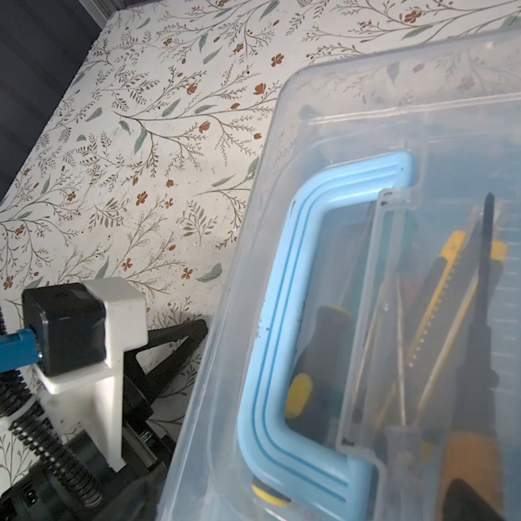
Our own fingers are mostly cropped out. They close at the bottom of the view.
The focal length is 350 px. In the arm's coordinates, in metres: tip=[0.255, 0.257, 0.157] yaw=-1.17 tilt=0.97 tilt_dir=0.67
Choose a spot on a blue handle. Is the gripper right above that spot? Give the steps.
Blue handle: pixel (355, 180)
Where the gripper would land: (382, 488)
Error right in the image ≈ 0.021 m, ignoring height (the point only appears left of the landing spot because of the viewpoint)
Error up in the image ≈ 0.113 m
Image right, in the arm's axes = (cos(yaw), sin(yaw)) = (cos(-1.17), sin(-1.17)) = (0.390, -0.921)
Image up, in the arm's axes = (-sin(yaw), cos(yaw)) = (0.921, 0.390)
Move = error right * image right + error up * image up = 0.021 * (0.390, -0.921) + 0.113 * (0.921, 0.390) = (0.112, 0.025) m
Goal = tip + move = (0.255, 0.257) + (0.112, 0.025) = (0.367, 0.282) m
Length of the move = sqrt(0.112^2 + 0.025^2) = 0.115 m
Lined up (within 0.02 m)? 0.115 >= 0.02, so no
